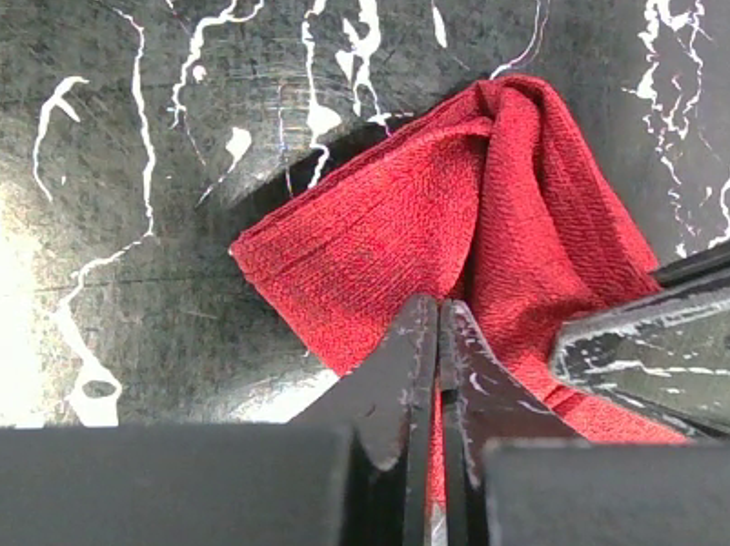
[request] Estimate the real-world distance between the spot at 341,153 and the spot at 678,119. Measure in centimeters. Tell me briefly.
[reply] About 10.5 centimeters, straight-line.
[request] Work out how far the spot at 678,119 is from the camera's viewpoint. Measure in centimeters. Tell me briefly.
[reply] Close to 20.4 centimeters.
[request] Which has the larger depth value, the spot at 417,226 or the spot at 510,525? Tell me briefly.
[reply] The spot at 417,226, I'd say.
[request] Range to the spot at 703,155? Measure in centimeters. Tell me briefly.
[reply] It's about 20.9 centimeters away.
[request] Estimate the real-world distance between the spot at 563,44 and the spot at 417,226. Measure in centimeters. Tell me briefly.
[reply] About 7.7 centimeters.
